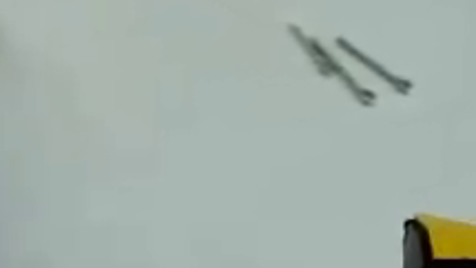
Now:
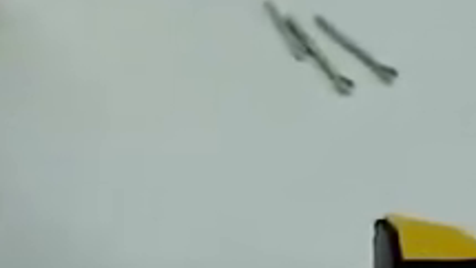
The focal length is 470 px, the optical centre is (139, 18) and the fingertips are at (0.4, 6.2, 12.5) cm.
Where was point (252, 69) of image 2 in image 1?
[275, 87]
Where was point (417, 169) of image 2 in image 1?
[434, 172]
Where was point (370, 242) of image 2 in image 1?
[400, 242]
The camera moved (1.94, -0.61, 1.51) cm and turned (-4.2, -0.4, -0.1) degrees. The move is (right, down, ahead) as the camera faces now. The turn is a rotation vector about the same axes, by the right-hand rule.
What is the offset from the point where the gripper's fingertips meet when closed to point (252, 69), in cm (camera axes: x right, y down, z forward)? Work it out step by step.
Match in image 1: (275, 87)
Lens distortion: too large to triangulate
Depth by eye ~ 21.6 cm
Right of the camera = (x - centre x) * depth / focal length = (252 - 139) * 21.6 / 470 = 5.2 cm
Down from the camera = (y - centre y) * depth / focal length = (69 - 18) * 21.6 / 470 = 2.3 cm
From the fingertips = (right, down, depth) - fingertips = (5.2, 2.3, 21.6) - (0.4, 6.2, 12.5) = (4.8, -3.9, 9.1) cm
If I closed now, would that point be between the fingertips? no
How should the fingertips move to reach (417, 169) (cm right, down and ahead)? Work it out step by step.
Match in image 1: (434, 172)
Lens distortion: too large to triangulate
Depth by eye ~ 16.7 cm
Right of the camera ~ 11.8 cm
Down from the camera ~ 6.4 cm
From the fingertips = (right, down, depth) - fingertips = (11.8, 6.4, 16.7) - (0.4, 6.2, 12.5) = (11.4, 0.2, 4.2) cm
If I closed now, would that point be between the fingertips? no
